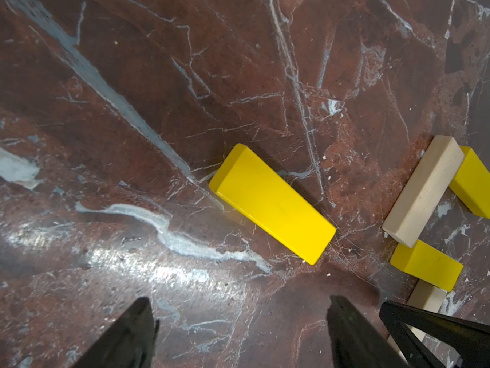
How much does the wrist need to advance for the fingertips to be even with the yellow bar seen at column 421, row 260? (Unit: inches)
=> 3.9 inches more.
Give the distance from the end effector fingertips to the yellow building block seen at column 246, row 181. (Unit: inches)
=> 2.4 inches in a straight line.
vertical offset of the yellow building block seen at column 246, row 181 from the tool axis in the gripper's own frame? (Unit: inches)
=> Move 0.8 inches up.
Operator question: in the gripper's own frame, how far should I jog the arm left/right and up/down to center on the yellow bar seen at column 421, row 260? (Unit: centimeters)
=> It's 16.1 centimeters right and 7.8 centimeters down in the gripper's frame.
